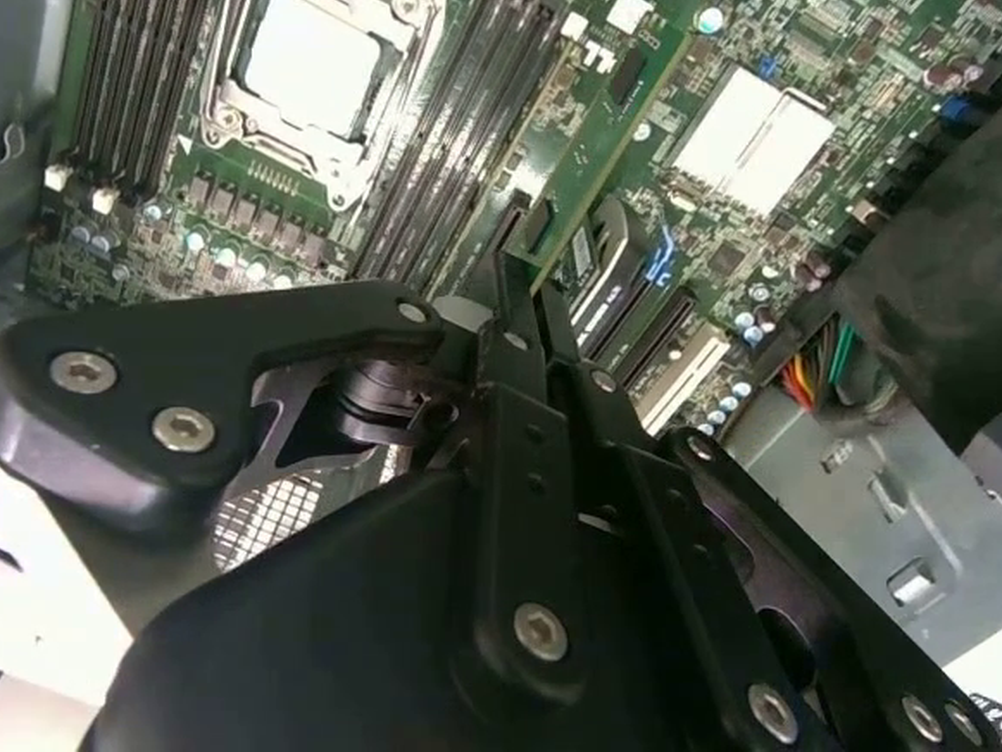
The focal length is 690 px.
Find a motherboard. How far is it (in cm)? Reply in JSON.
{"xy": [670, 112], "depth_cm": 25.7}
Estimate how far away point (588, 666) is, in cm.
6.3
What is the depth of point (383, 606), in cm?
6.7
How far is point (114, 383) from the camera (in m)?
0.07
